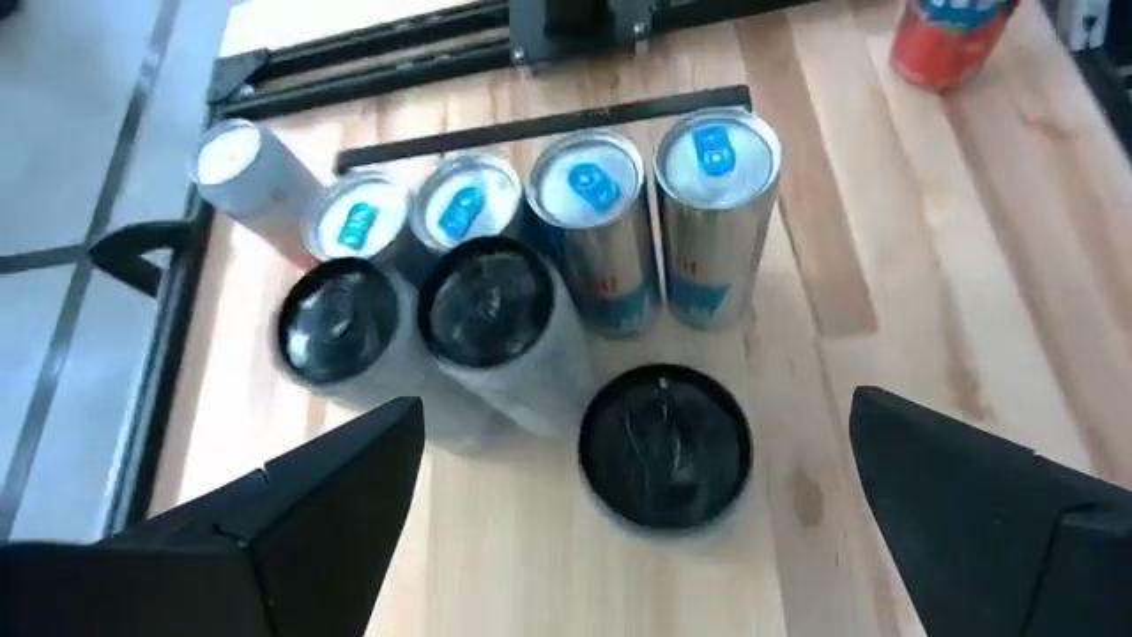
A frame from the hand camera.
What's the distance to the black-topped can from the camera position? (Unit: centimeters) 17.8
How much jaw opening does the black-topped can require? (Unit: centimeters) 5.3
